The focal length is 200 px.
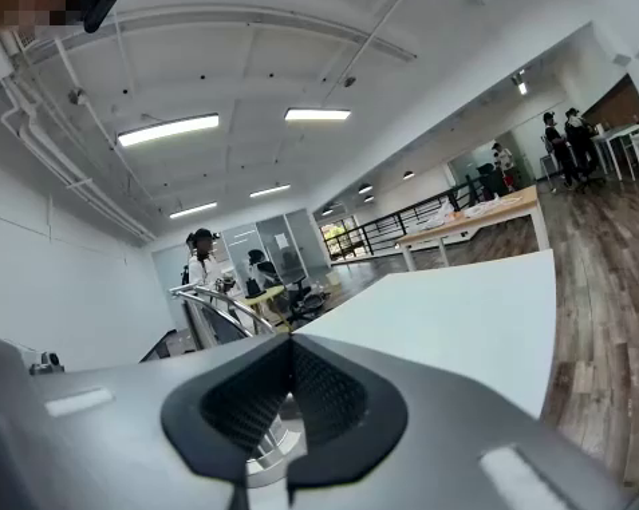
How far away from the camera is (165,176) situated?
3.551 m

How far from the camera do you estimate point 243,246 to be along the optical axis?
5210 millimetres

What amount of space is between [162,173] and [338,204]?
4.486m

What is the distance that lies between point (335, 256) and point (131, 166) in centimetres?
530.4

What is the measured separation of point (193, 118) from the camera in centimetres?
168.0

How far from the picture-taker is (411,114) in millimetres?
3127

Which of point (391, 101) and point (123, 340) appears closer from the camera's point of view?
point (123, 340)

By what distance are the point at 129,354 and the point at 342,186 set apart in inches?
238.98

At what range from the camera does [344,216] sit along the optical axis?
5447 mm

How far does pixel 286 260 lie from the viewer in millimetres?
5471

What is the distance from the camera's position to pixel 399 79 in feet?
9.466

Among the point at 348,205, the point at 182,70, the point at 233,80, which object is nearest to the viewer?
the point at 182,70

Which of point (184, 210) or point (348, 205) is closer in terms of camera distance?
point (184, 210)

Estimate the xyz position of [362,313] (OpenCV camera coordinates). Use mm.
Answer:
(131, 179, 605)

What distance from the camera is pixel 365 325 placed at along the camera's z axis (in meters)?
0.524

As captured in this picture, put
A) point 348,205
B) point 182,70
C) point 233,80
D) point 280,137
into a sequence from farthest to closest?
point 348,205, point 280,137, point 233,80, point 182,70

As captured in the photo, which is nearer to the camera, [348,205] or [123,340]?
[123,340]

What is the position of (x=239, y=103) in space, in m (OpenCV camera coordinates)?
(-1.280, -2.499, 2.610)

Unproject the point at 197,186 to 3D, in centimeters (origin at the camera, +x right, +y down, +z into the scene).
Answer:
(-333.7, -185.7, 471.0)

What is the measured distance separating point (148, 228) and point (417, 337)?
640.2 centimetres

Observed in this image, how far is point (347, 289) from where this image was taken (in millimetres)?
3649

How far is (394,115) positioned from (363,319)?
430.6 centimetres

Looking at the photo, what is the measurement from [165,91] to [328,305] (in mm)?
3926
